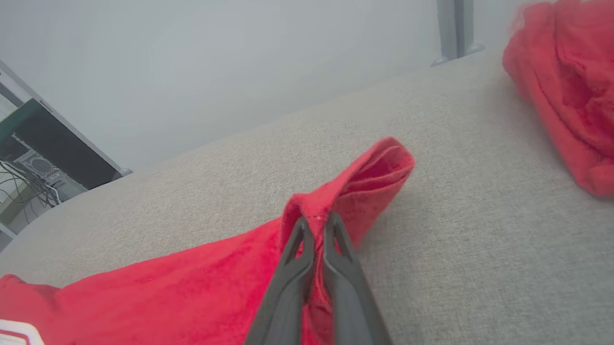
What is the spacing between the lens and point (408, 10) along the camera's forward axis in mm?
566

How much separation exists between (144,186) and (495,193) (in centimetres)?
44.3

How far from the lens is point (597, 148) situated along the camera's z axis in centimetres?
14.8

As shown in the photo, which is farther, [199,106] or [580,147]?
[199,106]

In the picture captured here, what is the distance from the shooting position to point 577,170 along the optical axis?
0.152 metres

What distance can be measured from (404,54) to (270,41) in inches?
11.74

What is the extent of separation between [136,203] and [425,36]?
62.7cm

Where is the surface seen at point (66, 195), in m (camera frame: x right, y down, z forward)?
(-1.132, 0.109, 1.281)

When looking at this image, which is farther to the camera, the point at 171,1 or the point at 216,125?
the point at 216,125

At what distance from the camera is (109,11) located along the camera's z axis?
2.057 ft

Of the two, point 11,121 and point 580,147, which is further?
point 11,121

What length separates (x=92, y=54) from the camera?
27.46 inches

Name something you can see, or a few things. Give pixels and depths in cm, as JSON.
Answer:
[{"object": "crumpled red cloth", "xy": [597, 88], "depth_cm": 14.9}]

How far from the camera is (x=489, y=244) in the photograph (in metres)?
0.151

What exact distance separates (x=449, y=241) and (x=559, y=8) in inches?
7.06

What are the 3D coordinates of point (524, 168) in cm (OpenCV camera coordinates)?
(14.5, -0.3, 17.6)

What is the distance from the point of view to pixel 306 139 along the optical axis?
0.328 m

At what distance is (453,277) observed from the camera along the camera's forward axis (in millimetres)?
146
